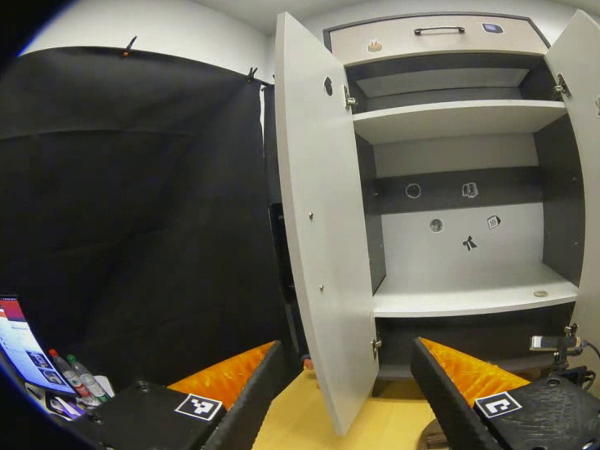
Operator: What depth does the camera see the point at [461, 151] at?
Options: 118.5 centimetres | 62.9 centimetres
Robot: 62.9 centimetres
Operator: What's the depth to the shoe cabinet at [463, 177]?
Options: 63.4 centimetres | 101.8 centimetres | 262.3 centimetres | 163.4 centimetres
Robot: 63.4 centimetres
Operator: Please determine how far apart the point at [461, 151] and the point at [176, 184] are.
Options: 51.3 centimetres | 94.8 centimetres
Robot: 94.8 centimetres
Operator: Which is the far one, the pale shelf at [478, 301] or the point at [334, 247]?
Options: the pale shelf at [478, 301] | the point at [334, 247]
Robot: the pale shelf at [478, 301]
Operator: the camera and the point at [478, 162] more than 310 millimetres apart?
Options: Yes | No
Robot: Yes
